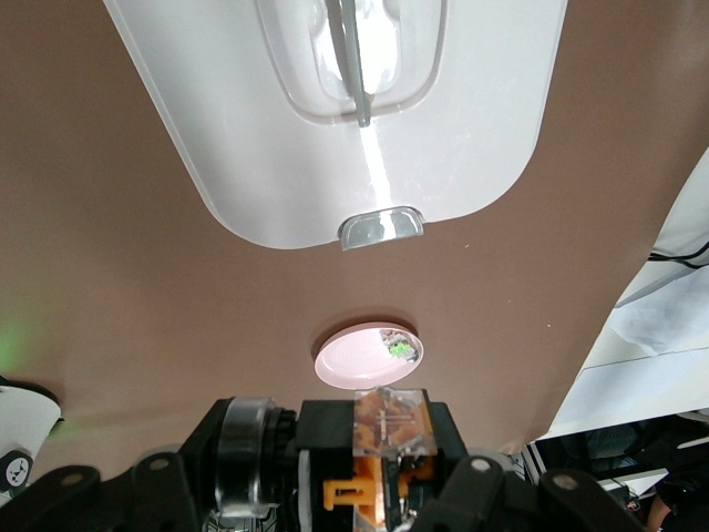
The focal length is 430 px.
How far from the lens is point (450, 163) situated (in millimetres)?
297

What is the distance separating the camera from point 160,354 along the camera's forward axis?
653 millimetres

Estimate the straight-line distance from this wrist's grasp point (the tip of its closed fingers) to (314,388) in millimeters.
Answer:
661

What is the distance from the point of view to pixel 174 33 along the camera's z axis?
21.4 centimetres

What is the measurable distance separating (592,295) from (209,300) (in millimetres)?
610

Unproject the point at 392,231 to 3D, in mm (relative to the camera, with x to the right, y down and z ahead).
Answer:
(26, -30, 326)

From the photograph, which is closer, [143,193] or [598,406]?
[143,193]

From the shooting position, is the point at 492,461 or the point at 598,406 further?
the point at 598,406

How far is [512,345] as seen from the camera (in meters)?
0.796

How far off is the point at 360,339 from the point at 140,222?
1.203 feet

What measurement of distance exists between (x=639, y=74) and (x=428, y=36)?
1.081ft

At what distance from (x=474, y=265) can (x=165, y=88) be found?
47.8cm

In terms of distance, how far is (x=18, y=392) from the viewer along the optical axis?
2.103ft

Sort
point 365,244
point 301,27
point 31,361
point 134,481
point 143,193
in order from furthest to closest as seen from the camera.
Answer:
point 31,361, point 143,193, point 365,244, point 301,27, point 134,481

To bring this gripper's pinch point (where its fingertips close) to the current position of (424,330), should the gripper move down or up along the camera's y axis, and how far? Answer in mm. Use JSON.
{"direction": "down", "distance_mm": 38}

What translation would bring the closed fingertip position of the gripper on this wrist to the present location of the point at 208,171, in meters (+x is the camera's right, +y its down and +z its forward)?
(-0.084, -0.126, 0.108)

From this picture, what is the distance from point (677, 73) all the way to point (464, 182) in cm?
31.9

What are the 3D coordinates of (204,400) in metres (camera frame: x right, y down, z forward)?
(-0.278, 0.235, 0.775)

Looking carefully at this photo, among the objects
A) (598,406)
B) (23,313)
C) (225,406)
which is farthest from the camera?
(598,406)

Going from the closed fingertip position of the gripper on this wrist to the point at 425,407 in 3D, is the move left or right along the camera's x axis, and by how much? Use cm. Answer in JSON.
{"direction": "right", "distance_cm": 3.1}

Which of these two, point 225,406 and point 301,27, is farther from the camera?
point 301,27

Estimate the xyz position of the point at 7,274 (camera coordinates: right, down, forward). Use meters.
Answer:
(-0.411, 0.004, 0.498)

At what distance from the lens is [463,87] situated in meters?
0.259

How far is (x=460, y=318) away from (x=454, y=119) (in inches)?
18.95

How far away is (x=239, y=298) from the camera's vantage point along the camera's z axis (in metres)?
0.591

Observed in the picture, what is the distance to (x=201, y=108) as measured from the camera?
0.796ft

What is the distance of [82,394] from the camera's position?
69.9 cm
